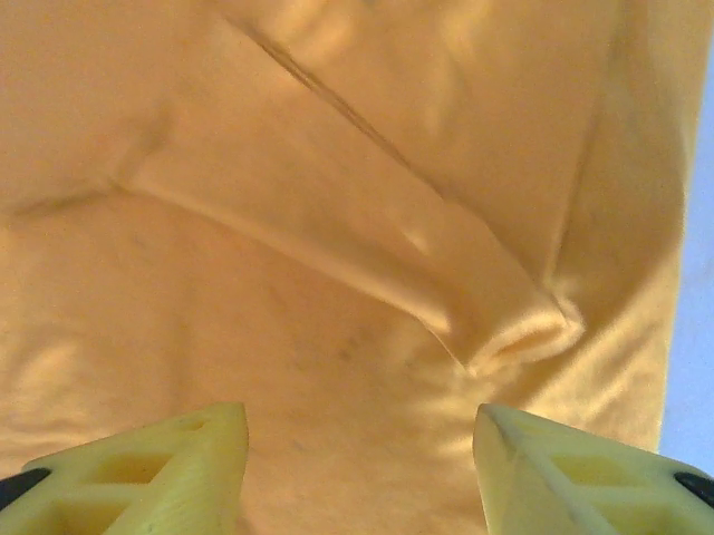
nearer item, point [142, 148] vs point [152, 475] - point [152, 475]
point [25, 236] camera distance - 201 mm
camera range to point [105, 266] - 197 mm
3D distance between point [142, 148] and point [596, 145] - 180 mm
